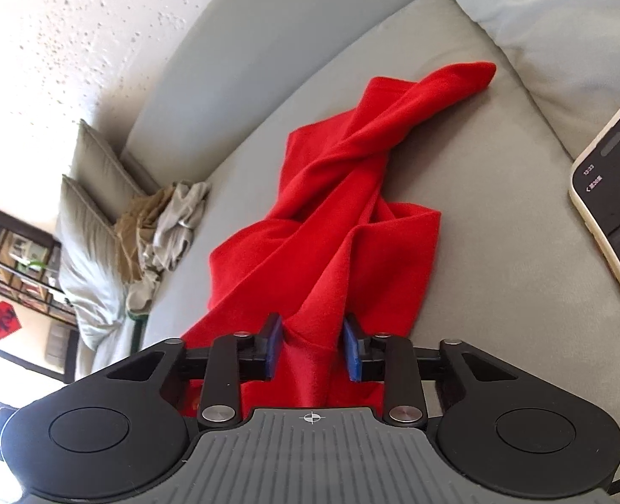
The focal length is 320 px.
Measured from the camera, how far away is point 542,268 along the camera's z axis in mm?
142

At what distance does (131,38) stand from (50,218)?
1.193 meters

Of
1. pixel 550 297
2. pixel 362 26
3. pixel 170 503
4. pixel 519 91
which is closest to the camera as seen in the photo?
pixel 170 503

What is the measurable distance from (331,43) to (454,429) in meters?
0.583

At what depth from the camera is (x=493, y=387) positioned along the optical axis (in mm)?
60

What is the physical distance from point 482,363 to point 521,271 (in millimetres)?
105

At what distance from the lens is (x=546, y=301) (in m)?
0.133

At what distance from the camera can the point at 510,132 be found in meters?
0.186

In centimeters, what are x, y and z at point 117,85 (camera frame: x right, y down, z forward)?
(-54.9, -47.2, 69.0)

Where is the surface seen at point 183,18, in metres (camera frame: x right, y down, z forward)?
(-0.295, -0.538, 0.544)

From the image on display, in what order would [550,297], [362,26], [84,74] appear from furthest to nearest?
[84,74] → [362,26] → [550,297]

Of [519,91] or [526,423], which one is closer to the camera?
[526,423]

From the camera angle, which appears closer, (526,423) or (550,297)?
(526,423)

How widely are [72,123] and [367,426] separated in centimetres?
119.7

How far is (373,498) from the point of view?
37mm

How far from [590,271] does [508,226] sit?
0.061 m

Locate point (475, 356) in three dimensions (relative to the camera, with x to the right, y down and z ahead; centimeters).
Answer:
(4.7, 3.0, 7.8)

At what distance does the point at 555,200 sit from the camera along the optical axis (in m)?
0.147

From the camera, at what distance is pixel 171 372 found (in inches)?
2.92

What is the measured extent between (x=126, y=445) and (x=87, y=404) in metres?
0.017

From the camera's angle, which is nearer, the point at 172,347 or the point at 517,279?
the point at 172,347

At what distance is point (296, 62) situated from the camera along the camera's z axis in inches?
20.30

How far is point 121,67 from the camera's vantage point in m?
0.642
